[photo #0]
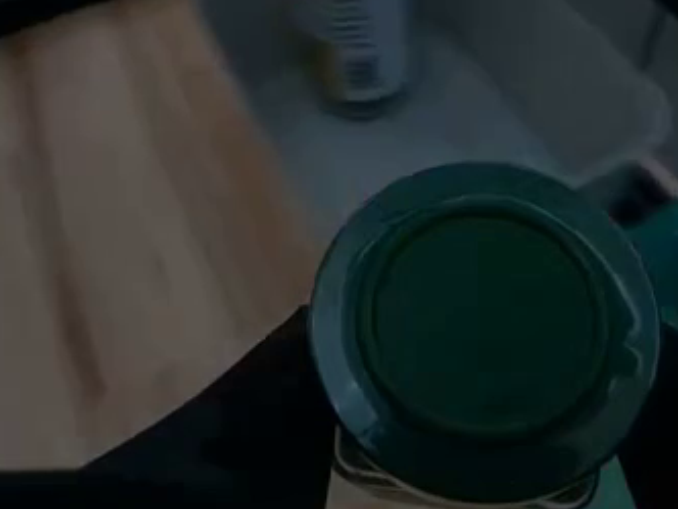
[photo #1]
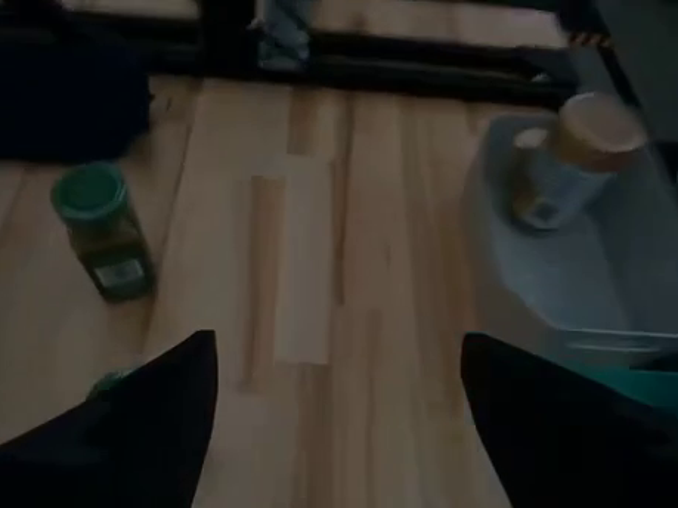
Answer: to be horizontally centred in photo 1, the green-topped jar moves right.
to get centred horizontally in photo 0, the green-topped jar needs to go left.
